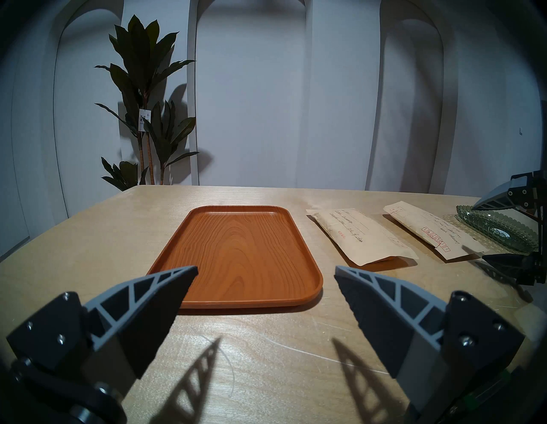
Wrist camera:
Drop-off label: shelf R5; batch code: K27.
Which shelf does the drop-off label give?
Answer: Shelf R5
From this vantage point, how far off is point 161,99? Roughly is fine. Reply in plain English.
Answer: Seen from the camera, point 161,99 lies at a depth of 125 centimeters.
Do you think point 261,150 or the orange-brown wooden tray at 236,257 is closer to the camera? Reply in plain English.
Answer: From the camera's viewpoint, the closer of point 261,150 and the orange-brown wooden tray at 236,257 is the orange-brown wooden tray at 236,257.
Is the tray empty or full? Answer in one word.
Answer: Empty
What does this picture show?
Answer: A robot gripper's two jaws reach over a light wooden table with an orange-brown tray, two brown paper packets and a green item in clear packaging, with a leafy plant behind it.
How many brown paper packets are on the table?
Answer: Two packets
